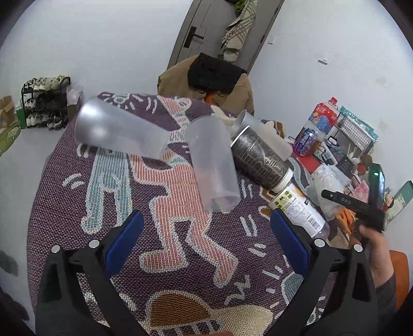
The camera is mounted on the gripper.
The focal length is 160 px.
1. distance from camera to the yellow-labelled bottle at pixel x=299, y=209 (cm)? Round it.
23 centimeters
2. For this image, determine the depth of the dark patterned tumbler at pixel x=260, y=160. In cm, please. Round it.
29 centimeters
3. Judging from the image, how far is the patterned purple cloth at pixel x=165, y=232 from the dark patterned tumbler at pixel x=260, y=160 (cm)? Round it.
21 centimeters
4. Quick one: depth of the patterned purple cloth at pixel x=165, y=232 (cm)? Round it.
19 centimeters
5. Could you tell me how far apart the yellow-labelled bottle at pixel x=299, y=209 and the surface at x=177, y=291 really are (cm)? Round it.
22 centimeters
